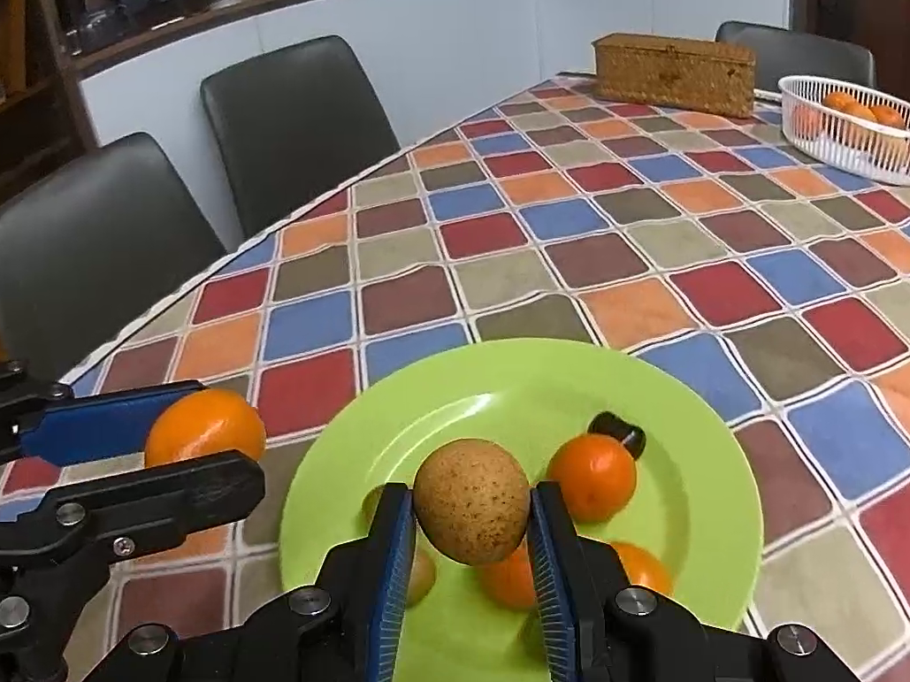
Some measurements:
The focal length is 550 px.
- Would a computed width ratio of the woven box at (637, 66) over the speckled brown fruit at (470, 486) below one be a mistake?
- Yes
- Which side of the orange fruit at (204, 422), left or right, should a spoon go if it must sit between the orange fruit at (204, 422) and the speckled brown fruit at (470, 486) in the picture?
- Right
- To help someone find the orange fruit at (204, 422), should I tell them to look right of the speckled brown fruit at (470, 486) in the image?
- No
- If one were laid flat on top of the other, which could end up completely hidden from above, the woven box at (637, 66) or the speckled brown fruit at (470, 486)?
- The speckled brown fruit
